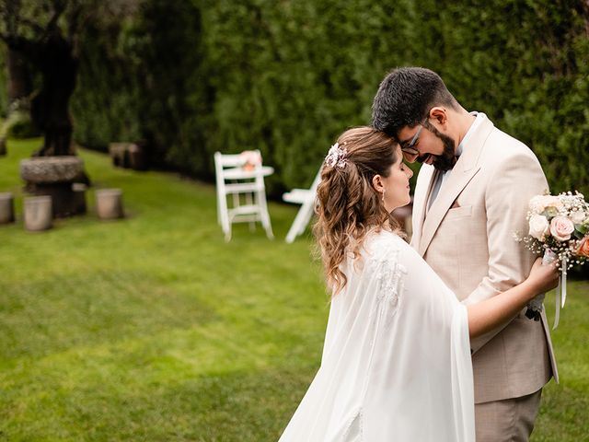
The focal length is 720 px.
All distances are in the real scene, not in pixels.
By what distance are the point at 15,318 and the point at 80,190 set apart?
548cm

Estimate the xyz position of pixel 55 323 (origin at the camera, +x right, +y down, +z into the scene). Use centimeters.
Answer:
(-218, 94, 659)

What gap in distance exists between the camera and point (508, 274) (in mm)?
2314

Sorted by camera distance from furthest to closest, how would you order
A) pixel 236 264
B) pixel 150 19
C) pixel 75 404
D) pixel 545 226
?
pixel 150 19, pixel 236 264, pixel 75 404, pixel 545 226

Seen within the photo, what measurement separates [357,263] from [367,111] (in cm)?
749

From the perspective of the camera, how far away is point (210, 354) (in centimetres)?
576

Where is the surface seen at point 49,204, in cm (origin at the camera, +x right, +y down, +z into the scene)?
(-373, -24, 1097)

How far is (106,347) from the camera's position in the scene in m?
5.94

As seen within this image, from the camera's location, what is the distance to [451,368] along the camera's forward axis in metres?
2.34

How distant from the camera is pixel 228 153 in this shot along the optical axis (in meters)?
13.7

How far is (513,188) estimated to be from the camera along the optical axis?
2338 mm

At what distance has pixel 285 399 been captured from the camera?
4867 mm

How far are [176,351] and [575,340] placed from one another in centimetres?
317

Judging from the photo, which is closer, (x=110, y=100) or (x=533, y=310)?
(x=533, y=310)

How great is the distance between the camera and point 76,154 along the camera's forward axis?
567 inches

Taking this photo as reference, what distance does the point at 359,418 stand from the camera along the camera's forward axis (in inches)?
94.3

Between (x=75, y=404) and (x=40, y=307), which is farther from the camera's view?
(x=40, y=307)

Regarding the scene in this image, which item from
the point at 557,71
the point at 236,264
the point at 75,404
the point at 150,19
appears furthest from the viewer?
the point at 150,19

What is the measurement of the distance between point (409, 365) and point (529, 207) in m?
0.64

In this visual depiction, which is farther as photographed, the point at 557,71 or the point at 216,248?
the point at 216,248

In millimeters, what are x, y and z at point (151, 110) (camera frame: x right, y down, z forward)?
(-3180, -2464, 16031)

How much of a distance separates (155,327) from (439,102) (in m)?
4.51

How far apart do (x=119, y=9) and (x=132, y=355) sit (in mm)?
9540
